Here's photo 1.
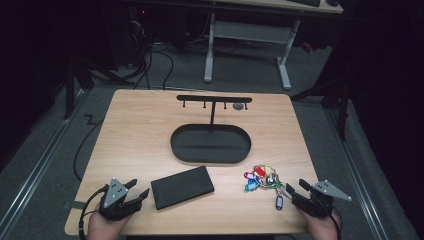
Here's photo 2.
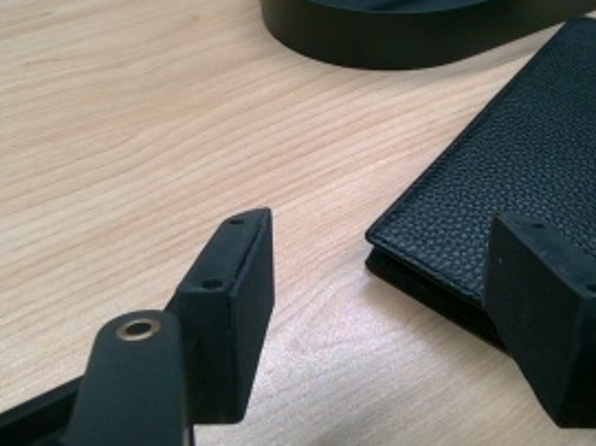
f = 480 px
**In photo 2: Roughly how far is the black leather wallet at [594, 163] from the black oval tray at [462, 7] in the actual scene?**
~4 inches

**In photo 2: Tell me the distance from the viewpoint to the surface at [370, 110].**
~9 inches

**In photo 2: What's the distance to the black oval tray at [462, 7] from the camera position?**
~9 inches

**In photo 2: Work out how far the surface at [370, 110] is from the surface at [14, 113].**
~7 inches

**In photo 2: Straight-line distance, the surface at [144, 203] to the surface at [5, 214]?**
~2 inches

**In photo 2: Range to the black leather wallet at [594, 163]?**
~7 inches

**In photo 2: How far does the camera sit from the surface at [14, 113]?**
~9 inches

